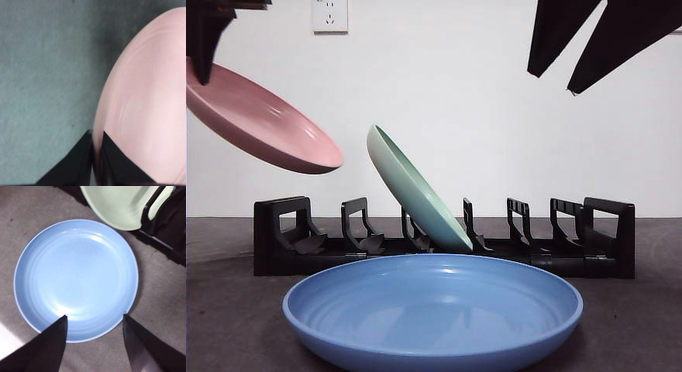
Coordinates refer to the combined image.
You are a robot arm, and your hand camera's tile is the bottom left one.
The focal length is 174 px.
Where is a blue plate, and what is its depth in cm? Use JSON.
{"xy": [75, 279], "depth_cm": 30.1}
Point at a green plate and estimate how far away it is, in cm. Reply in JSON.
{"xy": [122, 205], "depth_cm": 28.2}
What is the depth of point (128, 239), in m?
0.311
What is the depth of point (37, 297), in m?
0.303
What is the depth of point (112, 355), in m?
0.271
